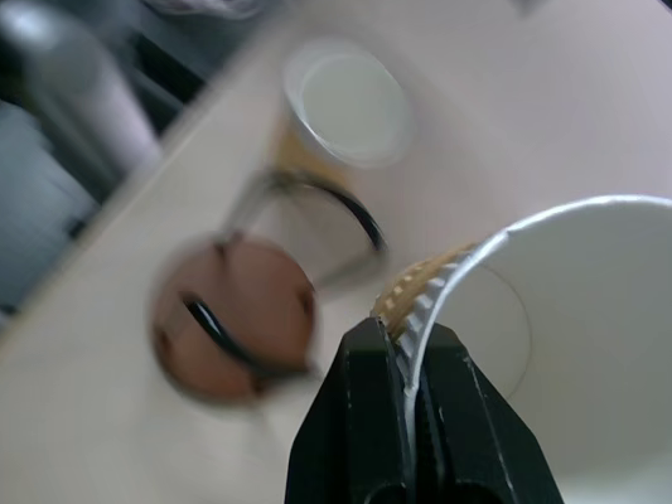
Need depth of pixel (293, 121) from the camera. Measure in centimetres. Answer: 28.4 cm
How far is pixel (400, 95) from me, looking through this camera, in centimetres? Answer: 30.7 cm
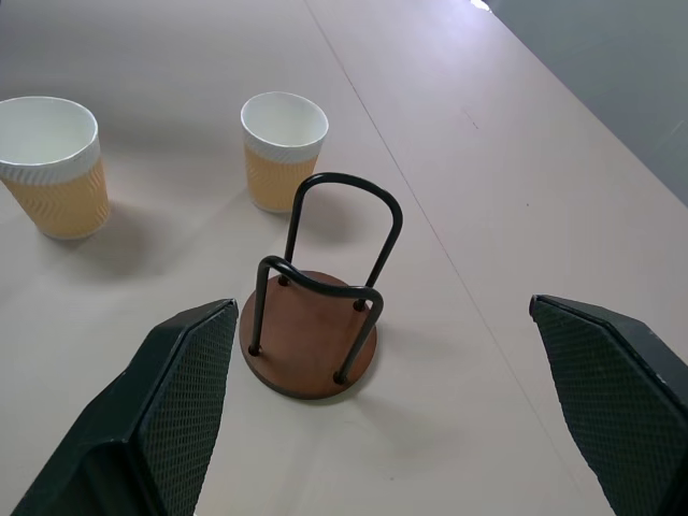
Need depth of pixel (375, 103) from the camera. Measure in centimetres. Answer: 52.7 cm
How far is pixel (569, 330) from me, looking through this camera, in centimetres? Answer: 8.8 cm
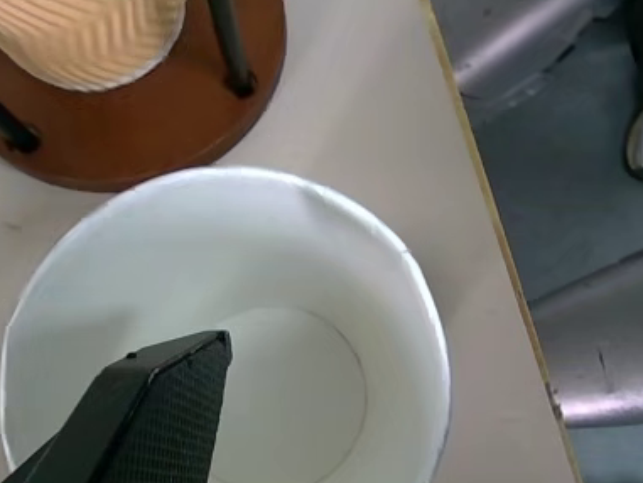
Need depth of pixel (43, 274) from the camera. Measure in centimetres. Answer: 11.7 cm
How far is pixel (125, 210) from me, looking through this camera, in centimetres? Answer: 12.2 cm
